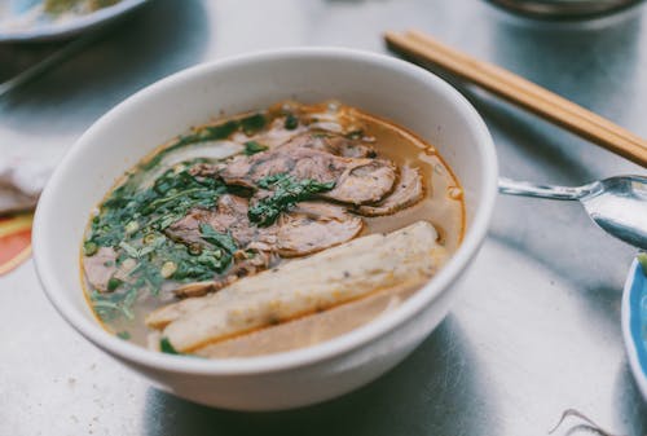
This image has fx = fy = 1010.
- the bowl rim at <300, 353> end-to-end length: 16 centimetres
- the bowl rim at <300, 353> depth: 33 centimetres
